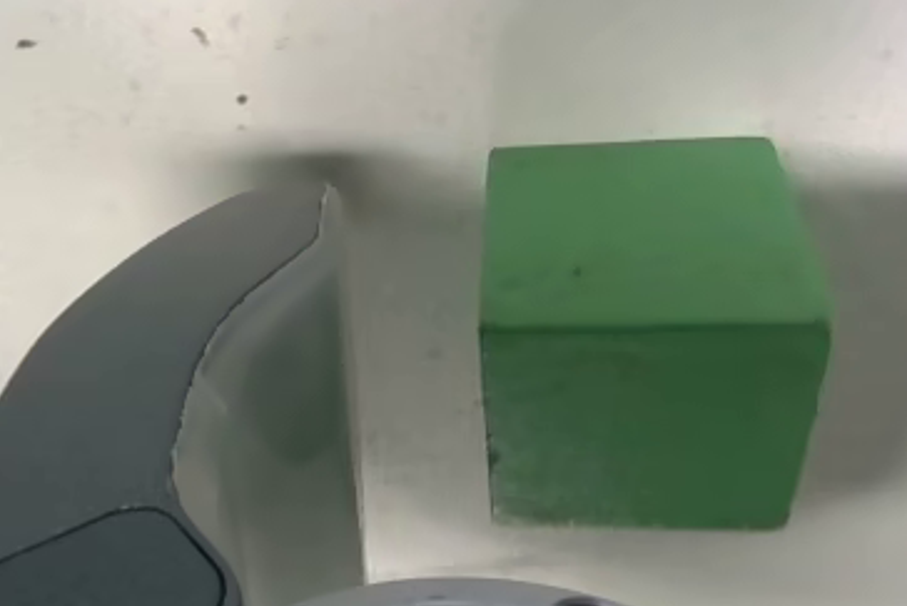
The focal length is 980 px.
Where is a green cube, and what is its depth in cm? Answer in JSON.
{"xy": [654, 293], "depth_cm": 11.5}
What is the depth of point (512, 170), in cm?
14.0
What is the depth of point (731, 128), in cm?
13.8
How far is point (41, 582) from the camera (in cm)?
7.1
